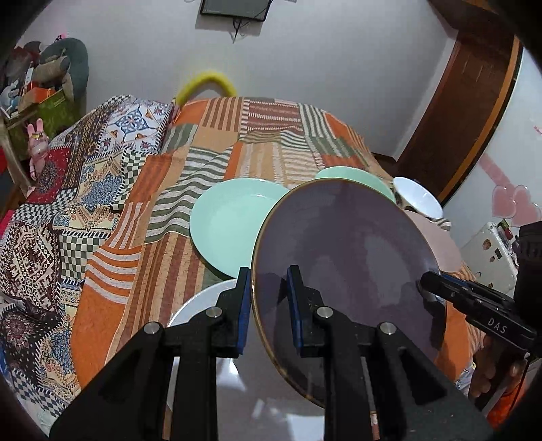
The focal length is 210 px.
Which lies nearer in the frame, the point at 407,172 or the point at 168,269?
the point at 168,269

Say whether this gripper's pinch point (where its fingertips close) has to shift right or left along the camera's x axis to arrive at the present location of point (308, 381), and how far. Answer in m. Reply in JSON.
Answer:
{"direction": "right", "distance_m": 0.019}

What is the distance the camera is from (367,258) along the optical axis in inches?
6.30

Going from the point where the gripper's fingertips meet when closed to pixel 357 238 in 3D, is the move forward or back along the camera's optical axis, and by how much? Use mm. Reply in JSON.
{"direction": "forward", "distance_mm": 34}

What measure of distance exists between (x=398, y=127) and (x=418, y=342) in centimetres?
242.1

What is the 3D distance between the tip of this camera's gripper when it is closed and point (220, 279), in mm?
121

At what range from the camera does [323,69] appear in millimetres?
1221

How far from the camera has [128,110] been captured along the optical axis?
1.485ft

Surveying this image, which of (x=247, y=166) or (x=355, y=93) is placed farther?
(x=355, y=93)

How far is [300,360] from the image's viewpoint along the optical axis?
0.303ft

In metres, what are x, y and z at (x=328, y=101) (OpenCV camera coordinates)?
(0.457, -0.953, 1.459)

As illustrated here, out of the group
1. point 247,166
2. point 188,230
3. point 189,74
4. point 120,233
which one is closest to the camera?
point 188,230

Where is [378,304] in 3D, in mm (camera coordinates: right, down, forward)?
(84, 67, 140)

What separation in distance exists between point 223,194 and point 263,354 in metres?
0.231

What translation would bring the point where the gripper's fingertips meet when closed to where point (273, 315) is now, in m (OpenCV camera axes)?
(0.001, 0.017, -0.027)

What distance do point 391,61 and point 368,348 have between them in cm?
208.5

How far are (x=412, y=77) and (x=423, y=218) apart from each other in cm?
205.0

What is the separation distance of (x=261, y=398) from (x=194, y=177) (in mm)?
339

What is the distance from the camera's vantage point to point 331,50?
43.14 inches

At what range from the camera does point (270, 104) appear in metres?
0.657

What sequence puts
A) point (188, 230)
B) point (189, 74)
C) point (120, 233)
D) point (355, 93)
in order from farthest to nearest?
point (355, 93) → point (189, 74) → point (120, 233) → point (188, 230)

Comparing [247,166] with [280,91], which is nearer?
[247,166]

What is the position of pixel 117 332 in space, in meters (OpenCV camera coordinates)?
(-0.185, 0.135, 0.170)

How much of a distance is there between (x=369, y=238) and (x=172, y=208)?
276mm

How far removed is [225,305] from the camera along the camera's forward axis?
0.084m

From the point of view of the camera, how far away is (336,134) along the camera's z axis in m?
0.624

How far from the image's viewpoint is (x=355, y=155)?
0.506 m
